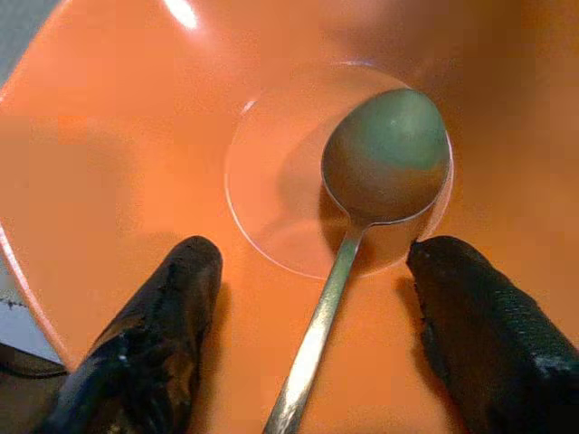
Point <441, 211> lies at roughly 0.126 metres from the camera.
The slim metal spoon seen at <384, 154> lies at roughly 0.117 metres from the camera.
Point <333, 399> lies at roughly 0.092 metres from the camera.
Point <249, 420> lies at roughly 0.087 metres from the camera.
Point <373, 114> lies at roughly 0.121 metres from the camera.
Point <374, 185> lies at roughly 0.118 metres from the camera.
